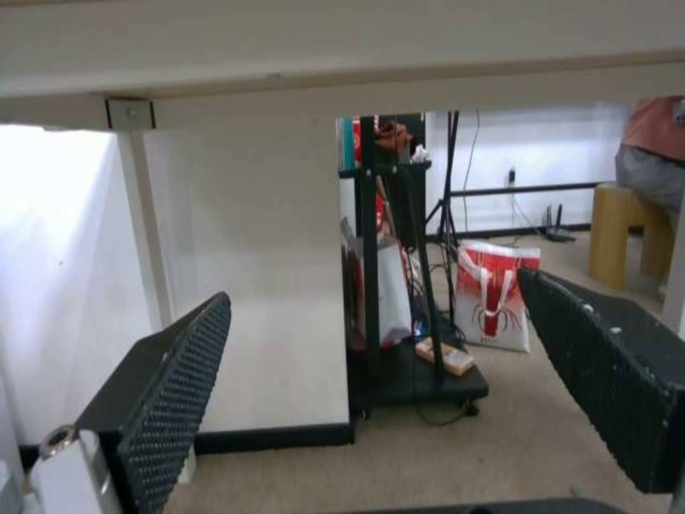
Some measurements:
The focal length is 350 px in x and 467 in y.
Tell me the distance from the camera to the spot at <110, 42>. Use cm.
27.0
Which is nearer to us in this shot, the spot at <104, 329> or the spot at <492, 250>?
spot at <104, 329>
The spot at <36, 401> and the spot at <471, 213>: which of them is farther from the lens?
spot at <471, 213>
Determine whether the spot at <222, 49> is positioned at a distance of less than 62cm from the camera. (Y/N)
Y
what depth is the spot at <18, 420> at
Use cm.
99.6
